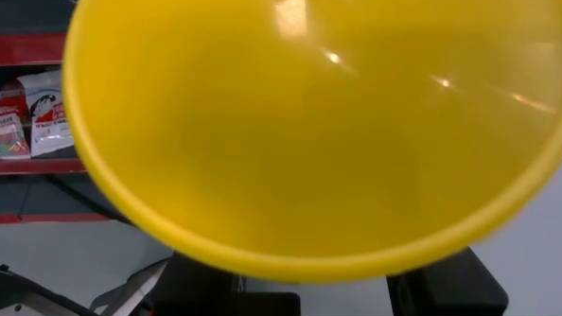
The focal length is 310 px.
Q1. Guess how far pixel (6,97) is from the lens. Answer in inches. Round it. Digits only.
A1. 33

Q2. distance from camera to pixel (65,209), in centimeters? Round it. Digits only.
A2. 116

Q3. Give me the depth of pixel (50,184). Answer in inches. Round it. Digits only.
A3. 47

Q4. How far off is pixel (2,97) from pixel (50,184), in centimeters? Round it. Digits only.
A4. 46

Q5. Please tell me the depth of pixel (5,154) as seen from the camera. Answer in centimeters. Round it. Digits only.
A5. 80

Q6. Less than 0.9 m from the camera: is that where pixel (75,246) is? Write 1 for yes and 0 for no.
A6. 0

